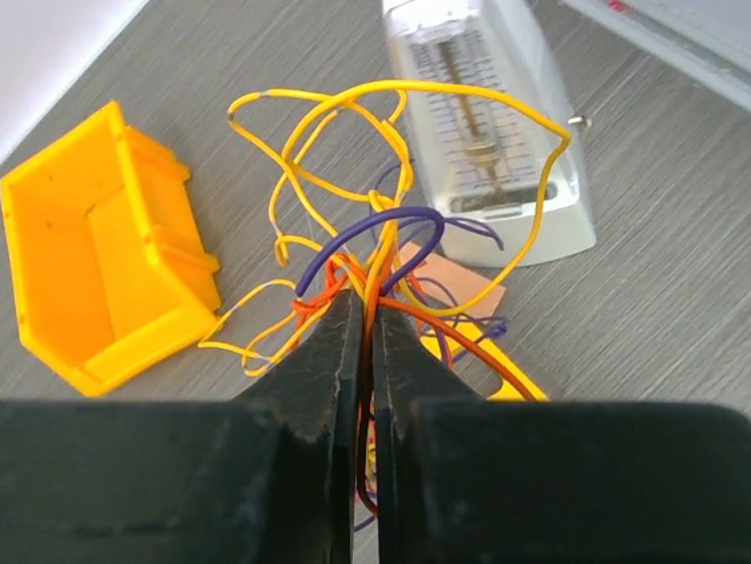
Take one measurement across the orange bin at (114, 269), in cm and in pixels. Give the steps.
Actual size ~ 13.7 cm
Edge pixels: (15, 300), (188, 202)
Size in the image = sqrt((188 - 15)**2 + (300 - 202)**2) = 199 px
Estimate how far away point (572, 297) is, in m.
0.346
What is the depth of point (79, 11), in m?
0.551
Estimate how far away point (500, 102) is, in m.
0.234
